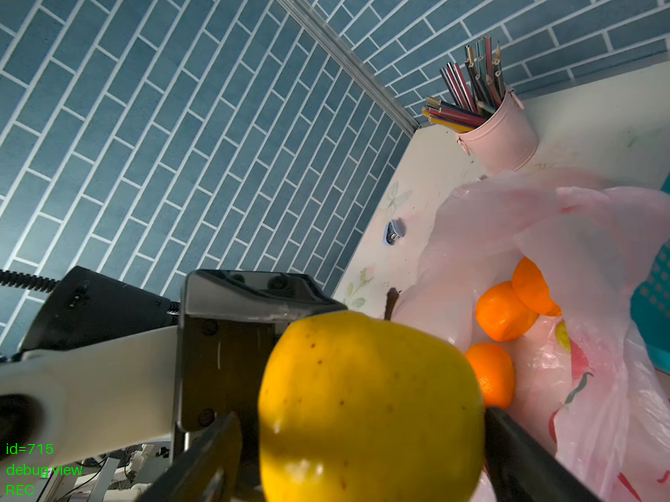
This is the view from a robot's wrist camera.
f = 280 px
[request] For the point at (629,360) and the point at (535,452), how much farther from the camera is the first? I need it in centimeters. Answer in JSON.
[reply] {"result_cm": 11.0}
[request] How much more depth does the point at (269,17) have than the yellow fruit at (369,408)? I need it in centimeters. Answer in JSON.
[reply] {"result_cm": 61.7}
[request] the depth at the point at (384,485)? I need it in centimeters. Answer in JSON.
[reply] {"result_cm": 6.9}
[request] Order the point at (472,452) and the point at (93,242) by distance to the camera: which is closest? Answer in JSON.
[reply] {"result": "point at (472,452)"}
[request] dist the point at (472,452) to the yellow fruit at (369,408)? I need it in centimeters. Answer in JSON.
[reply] {"result_cm": 3.1}
